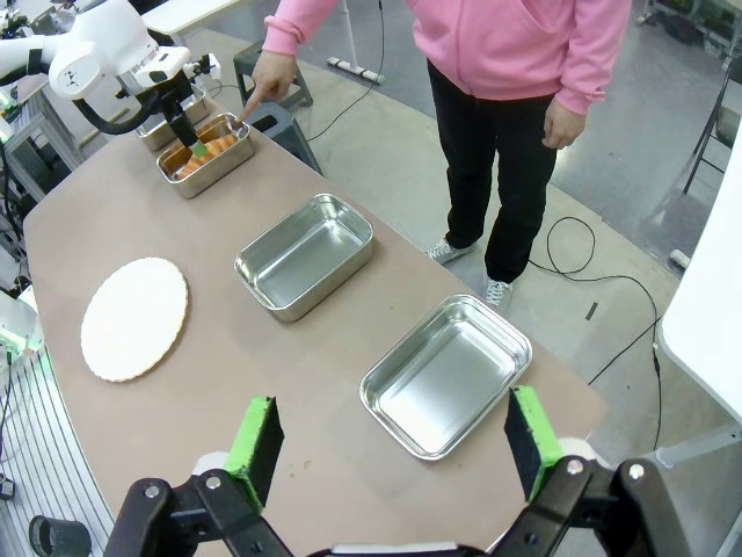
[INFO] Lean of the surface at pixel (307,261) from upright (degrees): 89
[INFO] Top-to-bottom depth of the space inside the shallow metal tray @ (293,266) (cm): 5
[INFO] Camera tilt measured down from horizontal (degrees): 57
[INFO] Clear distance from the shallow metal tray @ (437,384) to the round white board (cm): 30
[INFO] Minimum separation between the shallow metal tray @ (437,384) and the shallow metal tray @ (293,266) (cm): 13
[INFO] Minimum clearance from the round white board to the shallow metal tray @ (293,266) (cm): 10
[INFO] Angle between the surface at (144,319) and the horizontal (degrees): 1
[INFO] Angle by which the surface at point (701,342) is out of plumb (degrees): 87
